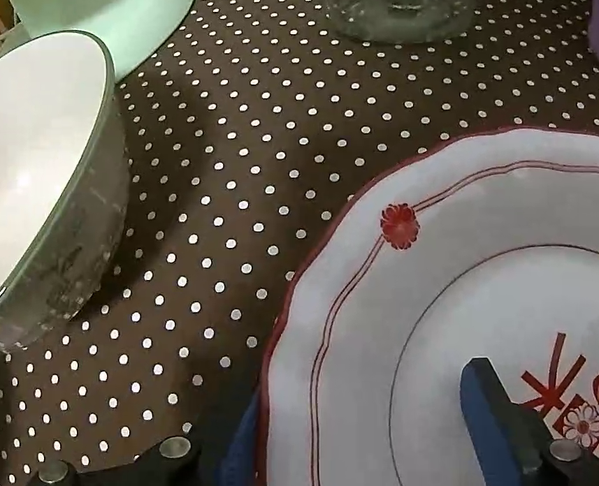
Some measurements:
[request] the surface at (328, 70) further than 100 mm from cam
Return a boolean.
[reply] true
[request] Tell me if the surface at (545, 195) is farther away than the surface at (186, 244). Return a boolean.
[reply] false
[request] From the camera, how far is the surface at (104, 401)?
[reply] It's 139 mm away.
